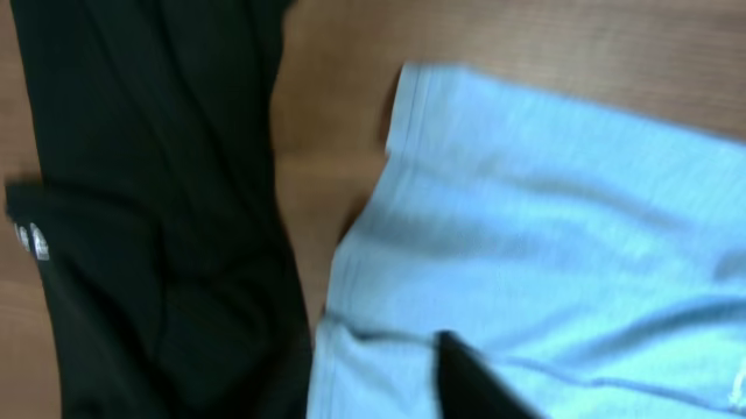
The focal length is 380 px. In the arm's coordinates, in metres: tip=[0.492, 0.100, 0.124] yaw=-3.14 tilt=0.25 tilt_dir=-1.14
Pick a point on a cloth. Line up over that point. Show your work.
Cloth: at (544, 240)
Where the gripper would land: (396, 218)
Offset right in the image ≈ 0.084 m
Offset up in the image ≈ -0.010 m
Image right, in the arm's axes = (cos(yaw), sin(yaw)) = (cos(-3.14), sin(-3.14)) = (-1.000, -0.002)
Image up, in the arm's axes = (-sin(yaw), cos(yaw)) = (0.002, -1.000)
Move = offset right × image right + offset up × image up = 0.084 × (-1.000, -0.002) + (-0.010) × (0.002, -1.000) = (-0.084, 0.010) m
Goal = tip + move = (0.492, 0.100) + (-0.084, 0.010) = (0.408, 0.110) m
Distance to move = √((-0.084)² + 0.010²) = 0.085 m
Lined up before the move (within 0.02 m)? 0.085 ≥ 0.02, so no
